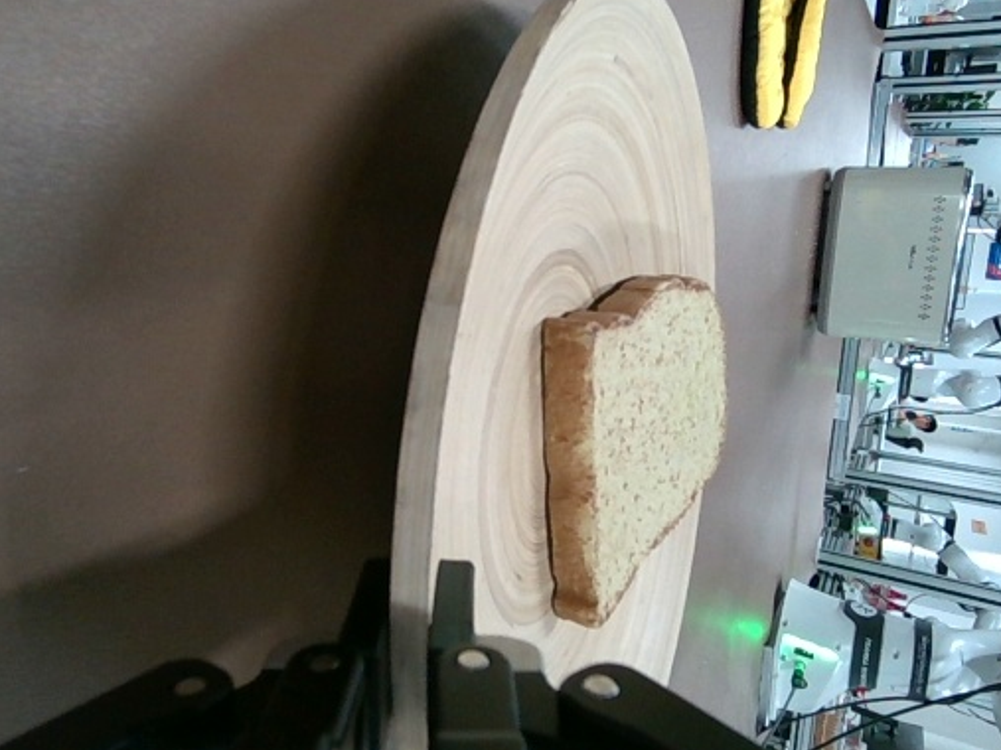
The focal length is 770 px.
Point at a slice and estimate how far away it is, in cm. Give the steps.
Position in the image: (636, 366)
Opposite edges: (634, 279), (634, 573)
Apparent size = 573 - 279 = 294 px
Real size ~ 11.4 cm
Distance = focal length * real size / apparent size = 770 * 11.4 / 294 = 29.9 cm
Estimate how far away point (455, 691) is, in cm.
11.0
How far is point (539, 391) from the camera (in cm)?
25.4
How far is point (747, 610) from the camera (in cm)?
90.4
